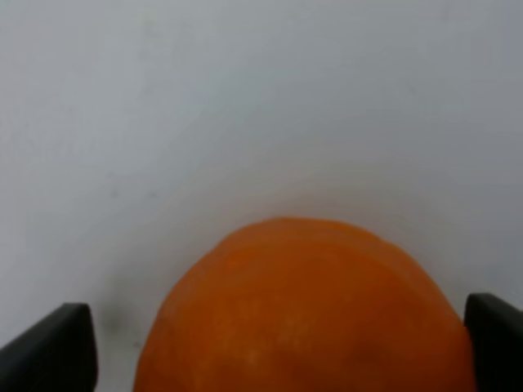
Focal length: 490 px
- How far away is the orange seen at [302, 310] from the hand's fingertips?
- 3.6 cm
